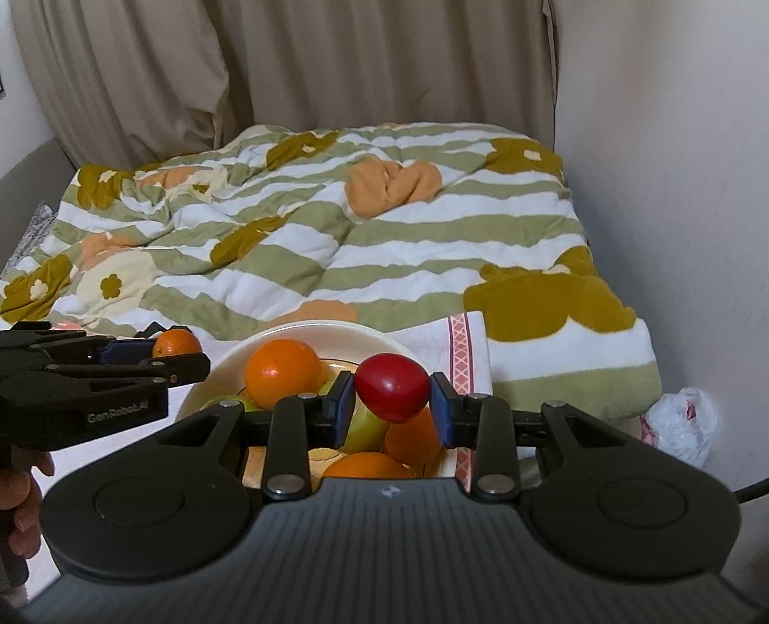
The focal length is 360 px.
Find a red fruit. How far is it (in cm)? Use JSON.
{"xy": [392, 393], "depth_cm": 12.8}
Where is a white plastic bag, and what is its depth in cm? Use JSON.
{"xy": [682, 423], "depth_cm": 40.9}
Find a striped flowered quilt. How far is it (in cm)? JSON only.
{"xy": [336, 239], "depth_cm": 69.4}
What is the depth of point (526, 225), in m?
0.637
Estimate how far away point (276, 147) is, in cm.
101.4
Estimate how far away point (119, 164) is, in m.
1.202
